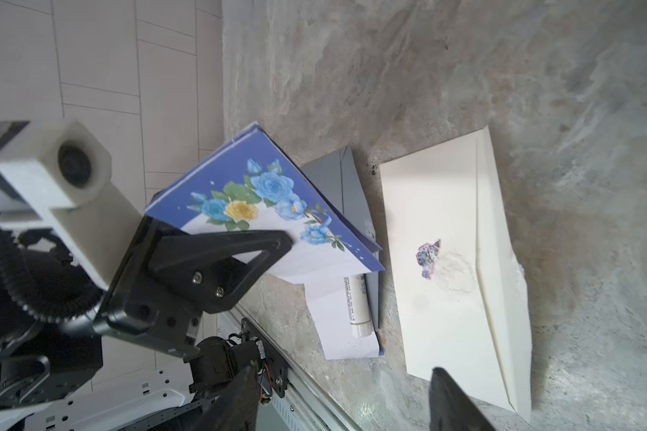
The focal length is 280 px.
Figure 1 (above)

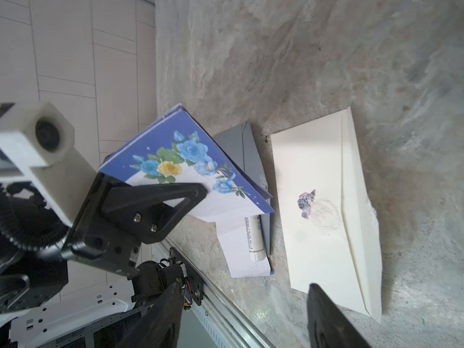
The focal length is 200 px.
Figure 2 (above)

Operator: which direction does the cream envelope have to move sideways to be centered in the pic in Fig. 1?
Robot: left
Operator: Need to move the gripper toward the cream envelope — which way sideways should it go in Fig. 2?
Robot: right
